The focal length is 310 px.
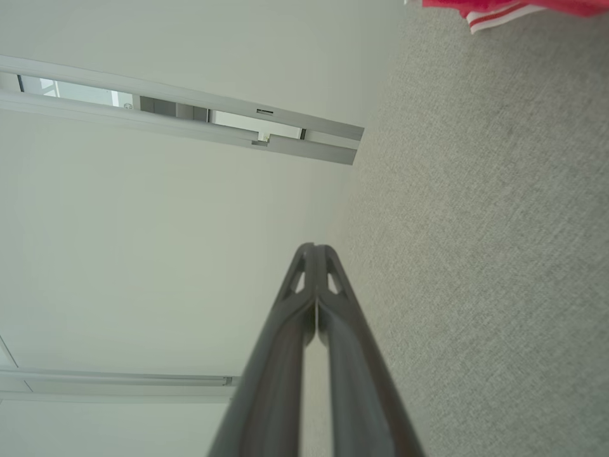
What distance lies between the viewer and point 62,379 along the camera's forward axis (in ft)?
3.635

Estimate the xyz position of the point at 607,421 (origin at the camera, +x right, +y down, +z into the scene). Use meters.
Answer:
(0.115, 0.073, 0.112)

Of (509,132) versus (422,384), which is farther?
(422,384)

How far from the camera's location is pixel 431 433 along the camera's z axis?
0.199 meters

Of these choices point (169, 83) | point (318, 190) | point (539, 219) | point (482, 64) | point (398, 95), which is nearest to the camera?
point (539, 219)

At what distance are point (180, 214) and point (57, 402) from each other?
0.942m

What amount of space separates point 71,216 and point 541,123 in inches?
36.77

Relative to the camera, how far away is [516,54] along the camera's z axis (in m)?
0.168

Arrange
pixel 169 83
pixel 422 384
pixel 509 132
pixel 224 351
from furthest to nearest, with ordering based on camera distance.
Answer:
pixel 224 351
pixel 169 83
pixel 422 384
pixel 509 132

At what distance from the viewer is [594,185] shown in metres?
0.123

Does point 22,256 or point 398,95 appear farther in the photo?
point 22,256

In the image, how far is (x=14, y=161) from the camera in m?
0.679

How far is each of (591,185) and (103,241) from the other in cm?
95.5

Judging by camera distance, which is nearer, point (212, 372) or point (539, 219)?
point (539, 219)

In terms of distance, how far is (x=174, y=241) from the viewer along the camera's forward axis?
2.777 feet

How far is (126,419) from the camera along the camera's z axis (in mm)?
1083

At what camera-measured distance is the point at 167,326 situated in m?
1.032

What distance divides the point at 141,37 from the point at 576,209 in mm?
700

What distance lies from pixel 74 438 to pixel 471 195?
4.773 feet

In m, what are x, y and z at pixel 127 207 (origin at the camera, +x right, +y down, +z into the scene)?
(-0.437, -0.052, 0.773)

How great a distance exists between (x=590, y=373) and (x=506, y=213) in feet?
0.260

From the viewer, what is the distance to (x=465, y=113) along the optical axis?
202mm

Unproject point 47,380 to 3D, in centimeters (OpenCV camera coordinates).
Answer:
(-93.2, 55.3, 110.6)
